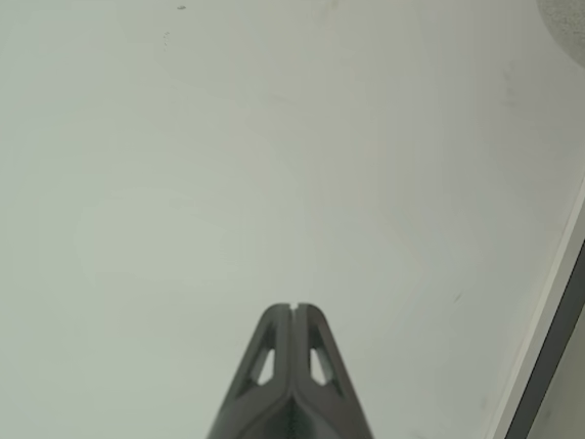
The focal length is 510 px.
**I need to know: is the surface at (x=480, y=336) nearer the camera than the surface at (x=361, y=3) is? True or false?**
False.

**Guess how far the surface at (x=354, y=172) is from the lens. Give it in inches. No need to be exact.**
25 inches.

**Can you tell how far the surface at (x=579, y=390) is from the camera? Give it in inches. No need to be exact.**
28 inches.

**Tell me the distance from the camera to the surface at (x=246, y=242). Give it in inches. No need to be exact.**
27 inches.

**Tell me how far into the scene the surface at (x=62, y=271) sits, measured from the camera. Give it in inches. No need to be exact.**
27 inches.

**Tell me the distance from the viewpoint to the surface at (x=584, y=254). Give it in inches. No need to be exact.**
27 inches.

